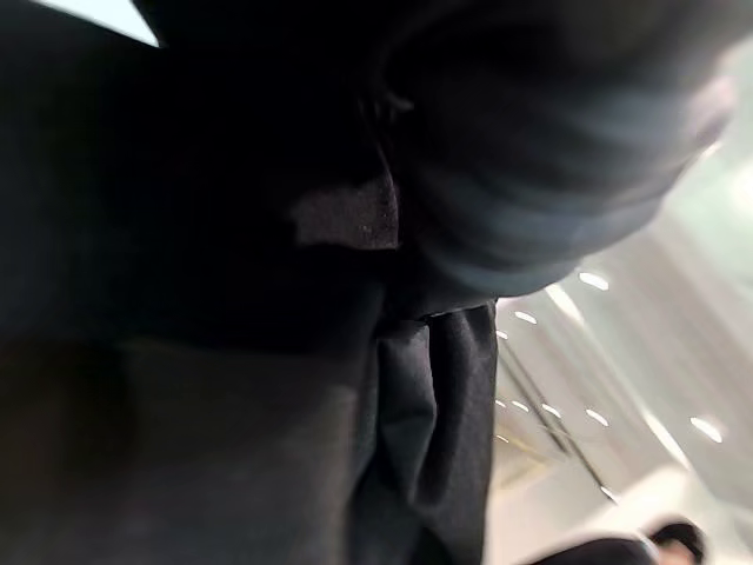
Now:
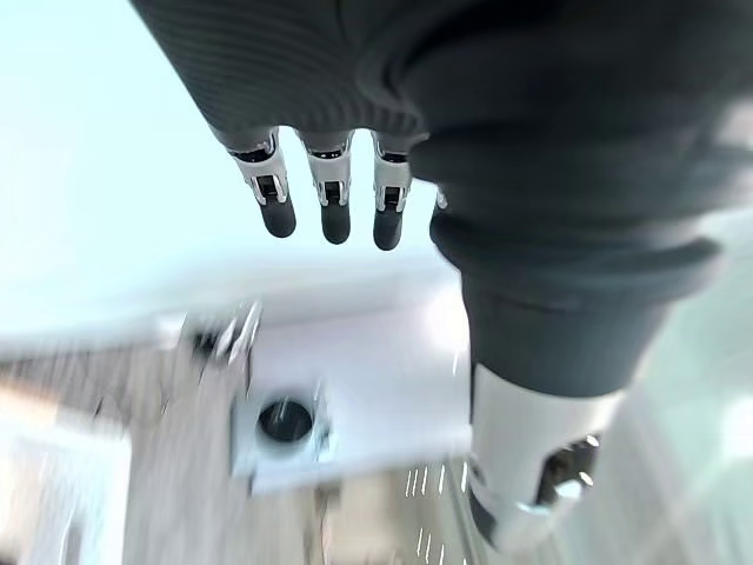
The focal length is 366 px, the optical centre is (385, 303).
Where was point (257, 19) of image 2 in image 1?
moved
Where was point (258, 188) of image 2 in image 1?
moved
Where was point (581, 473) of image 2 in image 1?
moved
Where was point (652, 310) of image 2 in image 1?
moved
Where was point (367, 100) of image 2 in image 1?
moved
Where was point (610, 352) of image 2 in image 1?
moved
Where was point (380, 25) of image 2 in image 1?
moved
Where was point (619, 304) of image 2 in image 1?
moved
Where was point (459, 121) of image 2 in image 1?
on the gripper
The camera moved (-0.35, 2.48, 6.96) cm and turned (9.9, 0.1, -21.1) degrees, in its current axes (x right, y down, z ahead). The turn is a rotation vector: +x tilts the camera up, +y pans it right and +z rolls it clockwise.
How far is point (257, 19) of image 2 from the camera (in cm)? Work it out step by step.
In image 1: it moved, so can't triangulate
Estimated depth ≈ 6.4 cm
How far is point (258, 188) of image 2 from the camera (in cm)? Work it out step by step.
In image 1: it moved, so can't triangulate
Estimated depth ≈ 16.7 cm
